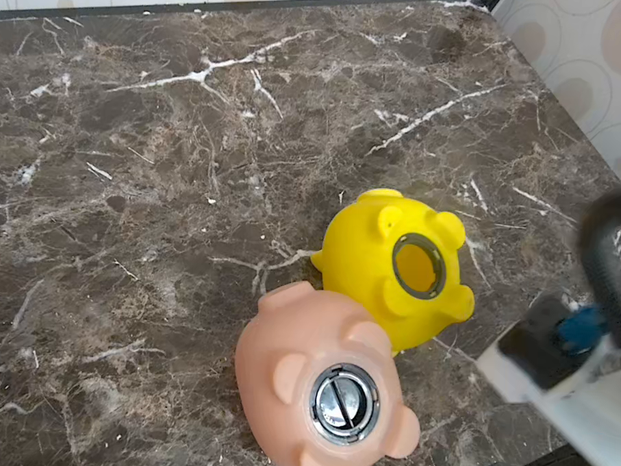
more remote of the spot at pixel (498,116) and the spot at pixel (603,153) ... The spot at pixel (603,153).
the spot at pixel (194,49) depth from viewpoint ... 51.1 centimeters.
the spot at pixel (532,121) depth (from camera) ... 67.7 centimeters.
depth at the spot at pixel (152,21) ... 50.9 centimeters.
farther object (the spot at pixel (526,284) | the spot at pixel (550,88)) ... The spot at pixel (550,88).
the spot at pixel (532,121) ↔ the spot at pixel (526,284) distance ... 24.8 centimeters.
